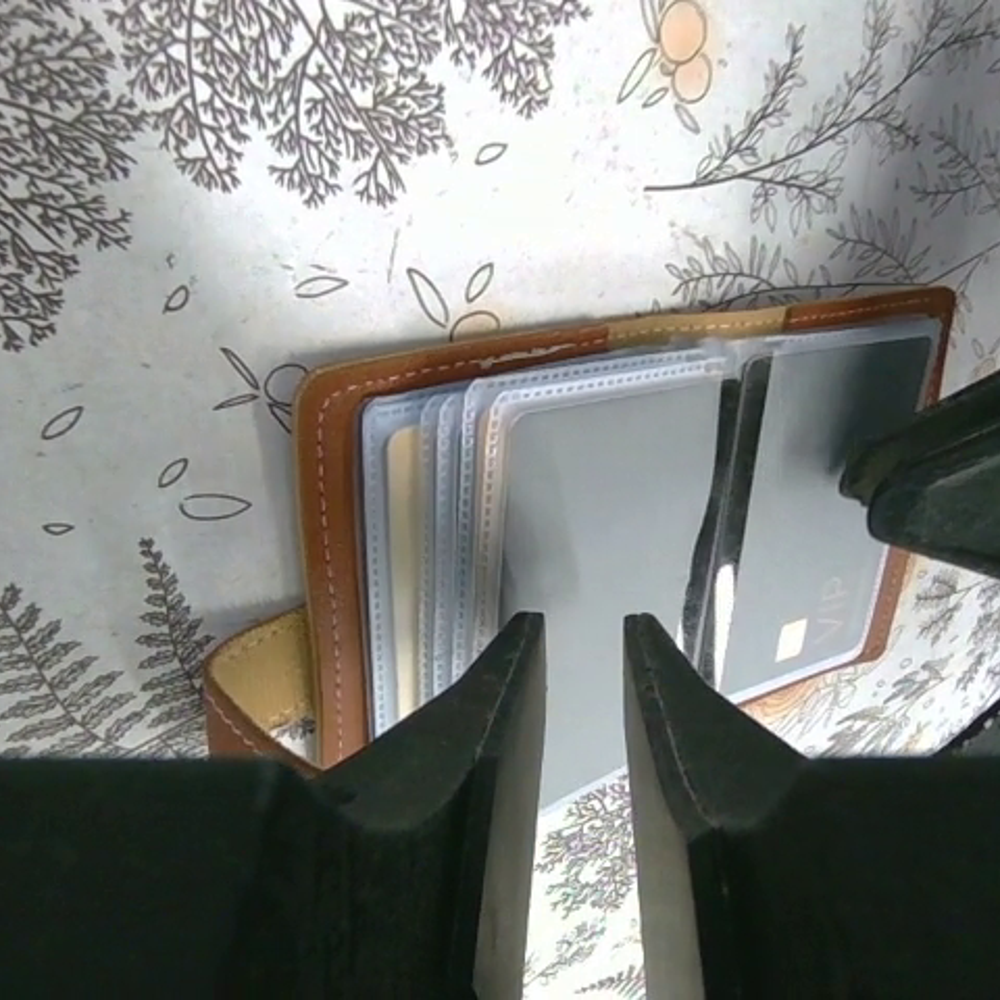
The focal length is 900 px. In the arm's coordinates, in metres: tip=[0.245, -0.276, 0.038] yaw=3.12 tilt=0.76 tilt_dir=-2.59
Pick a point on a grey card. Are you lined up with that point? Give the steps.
Grey card: at (598, 532)
Spot straight below the gripper: (522, 574)
Error right in the picture: about 0.018 m
Error up in the picture: about 0.002 m
Picture right, in the arm's axes = (cos(yaw), sin(yaw)) = (cos(3.12), sin(3.12)) = (-1.000, 0.022)
Picture up, in the arm's axes = (-sin(yaw), cos(yaw)) = (-0.022, -1.000)
Move = error right * picture right + error up * picture up = 0.018 * (-1.000, 0.022) + 0.002 * (-0.022, -1.000) = (-0.018, -0.002) m
New position = tip + move = (0.245, -0.276) + (-0.018, -0.002) = (0.227, -0.278) m
Distance to move = sqrt((-0.018)^2 + (-0.002)^2) = 0.018 m
Lined up (within 0.02 m)? 0.018 < 0.02, so yes
